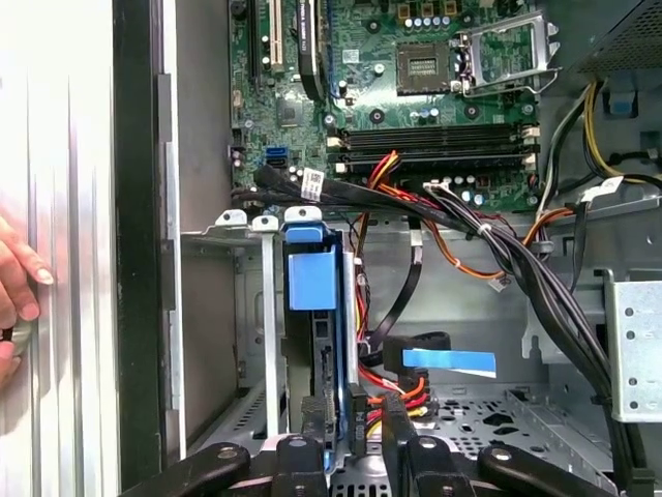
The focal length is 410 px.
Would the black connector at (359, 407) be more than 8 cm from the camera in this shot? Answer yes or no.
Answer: yes
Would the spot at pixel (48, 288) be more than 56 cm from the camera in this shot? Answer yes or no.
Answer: no
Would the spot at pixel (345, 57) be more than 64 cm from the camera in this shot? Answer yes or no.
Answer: no
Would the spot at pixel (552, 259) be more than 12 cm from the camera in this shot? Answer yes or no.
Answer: yes
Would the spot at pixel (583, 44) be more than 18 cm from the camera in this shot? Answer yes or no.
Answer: yes
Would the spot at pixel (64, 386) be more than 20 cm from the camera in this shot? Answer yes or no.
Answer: yes
